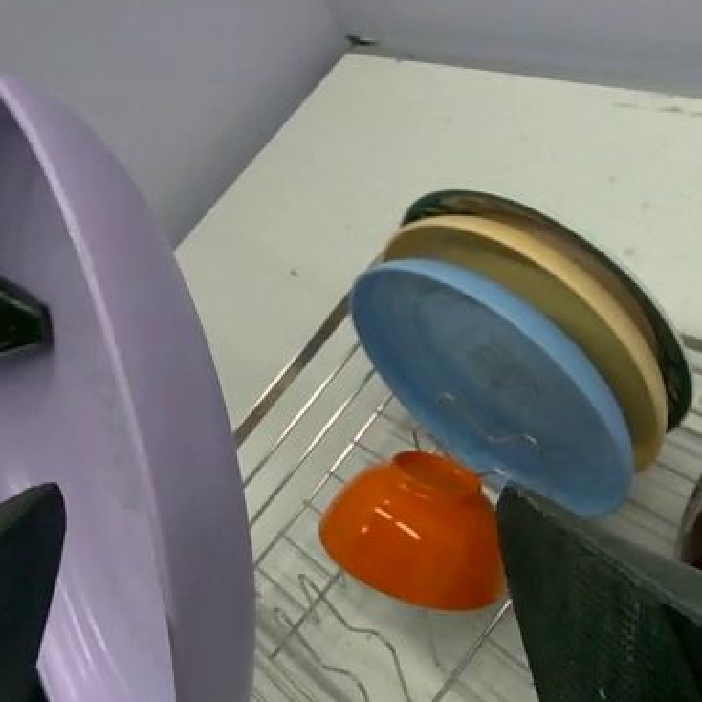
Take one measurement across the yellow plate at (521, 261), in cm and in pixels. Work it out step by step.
True span ≈ 15.5 cm
Edge pixels: (431, 218), (666, 414)
Apparent span = √((666 − 431)² + (414 − 218)²) = 306 px
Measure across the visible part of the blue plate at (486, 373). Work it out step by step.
True span ≈ 18.1 cm
Edge pixels: (379, 265), (618, 505)
Apparent span = √((618 − 379)² + (505 − 265)²) = 339 px
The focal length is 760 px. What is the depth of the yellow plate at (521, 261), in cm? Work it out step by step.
Depth = focal length × true span / apparent span = 760 × 15.5 / 306 = 38.5 cm
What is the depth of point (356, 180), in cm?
77.4
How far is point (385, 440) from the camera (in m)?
0.588
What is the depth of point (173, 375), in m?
0.122
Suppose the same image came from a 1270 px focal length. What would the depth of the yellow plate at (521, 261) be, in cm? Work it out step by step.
Depth = focal length × true span / apparent span = 1270 × 15.5 / 306 = 64.3 cm
